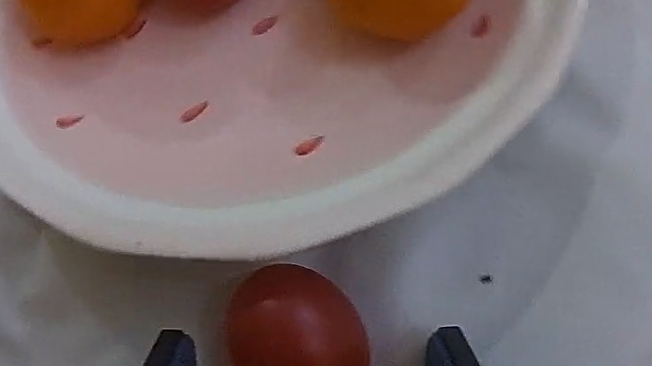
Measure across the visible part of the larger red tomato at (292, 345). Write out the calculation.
True size: about 3.2 cm
Opposite edges: (227, 359), (366, 331)
Size in pixels = sqrt((366 - 227)^2 + (359 - 331)^2) = 142 px
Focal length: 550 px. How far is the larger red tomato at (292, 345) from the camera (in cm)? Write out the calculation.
Depth = focal length * true size / size in pixels = 550 * 3.2 / 142 = 12.4 cm
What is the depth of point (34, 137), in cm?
14.1
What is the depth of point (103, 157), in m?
0.145
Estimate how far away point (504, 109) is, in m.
0.116
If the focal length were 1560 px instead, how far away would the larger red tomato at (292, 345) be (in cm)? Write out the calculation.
Depth = focal length * true size / size in pixels = 1560 * 3.2 / 142 = 35.2 cm
